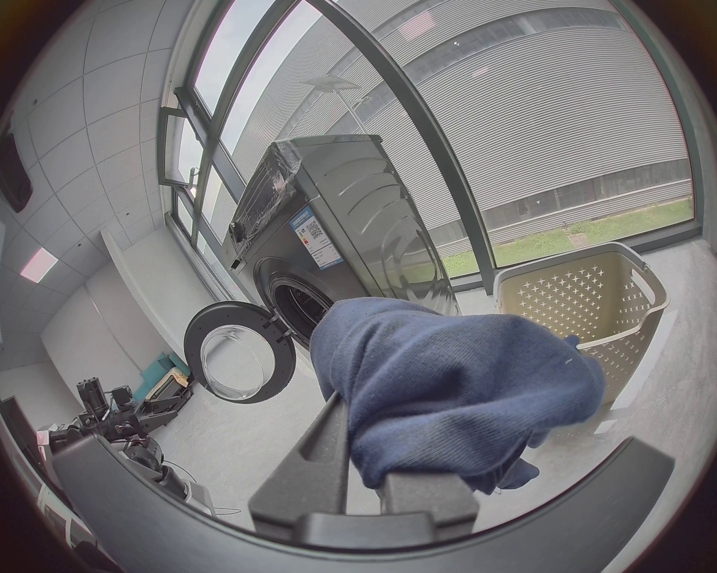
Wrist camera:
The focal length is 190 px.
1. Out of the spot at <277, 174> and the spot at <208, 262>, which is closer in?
The spot at <277, 174>.
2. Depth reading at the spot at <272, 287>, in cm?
Roughly 56 cm.
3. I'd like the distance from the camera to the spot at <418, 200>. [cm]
Roughly 89 cm.
